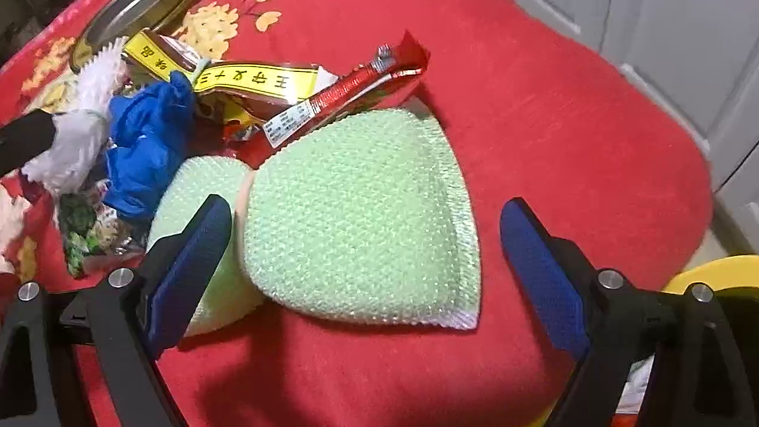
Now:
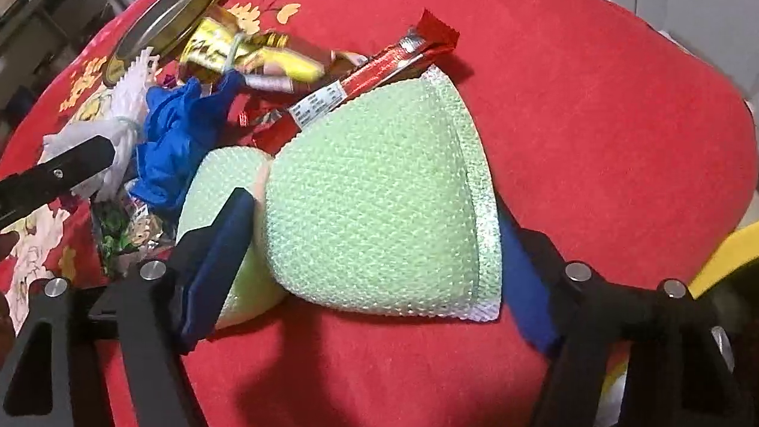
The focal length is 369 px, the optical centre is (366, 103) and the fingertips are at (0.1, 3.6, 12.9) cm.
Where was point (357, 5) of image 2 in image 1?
[339, 22]
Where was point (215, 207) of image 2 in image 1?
[189, 213]
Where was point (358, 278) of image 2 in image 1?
[347, 284]
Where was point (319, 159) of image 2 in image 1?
[306, 173]
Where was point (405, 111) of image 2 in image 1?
[391, 135]
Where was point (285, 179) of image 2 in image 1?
[270, 189]
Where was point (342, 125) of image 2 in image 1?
[330, 143]
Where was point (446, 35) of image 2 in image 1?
[420, 55]
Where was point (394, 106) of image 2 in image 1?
[380, 129]
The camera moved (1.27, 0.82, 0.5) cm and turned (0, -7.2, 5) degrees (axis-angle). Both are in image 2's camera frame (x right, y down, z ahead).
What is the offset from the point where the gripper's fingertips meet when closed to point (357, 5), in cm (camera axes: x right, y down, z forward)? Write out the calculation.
In image 1: (339, 22)
Lens distortion: small
Corrected for the turn = (339, 22) rotated by (0, 7.2, -5) degrees = (378, 23)
Disparity in x = 378 - 357 = 21 px
Pixels from centre = 378 - 366 = 12 px
Depth = (focal length × move right - pixels from centre × move ahead) / disparity = (369 × 1.27 - 12 × 0.5) / 21 = (468.63 - 6) / 21 = 462.63 / 21 = 22.0 cm
Right of the camera ≈ -0.6 cm
Down from the camera ≈ -6.0 cm
Offset = (right, down, depth) - fingertips = (-0.6, -6.0, 22.0) - (0.1, 3.6, 12.9) = (-0.7, -9.6, 9.1) cm
Between the fingers? no
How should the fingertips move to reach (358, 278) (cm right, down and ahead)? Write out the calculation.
In image 1: (347, 284)
Lens distortion: large, but it has little effect on this depth
Corrected for the turn = (347, 284) rotated by (0, 7.2, -5) degrees = (409, 284)
Disparity in x = 409 - 358 = 51 px
Pixels from centre = 409 - 366 = 43 px
Depth = (focal length × move right - pixels from centre × move ahead) / disparity = (369 × 1.27 - 43 × 0.5) / 51 = (468.63 - 21.5) / 51 = 447.13 / 51 = 8.8 cm
Right of the camera ≈ -0.2 cm
Down from the camera ≈ 4.5 cm
Offset = (right, down, depth) - fingertips = (-0.2, 4.5, 8.8) - (0.1, 3.6, 12.9) = (-0.3, 0.9, -4.1) cm
Between the fingers? maybe
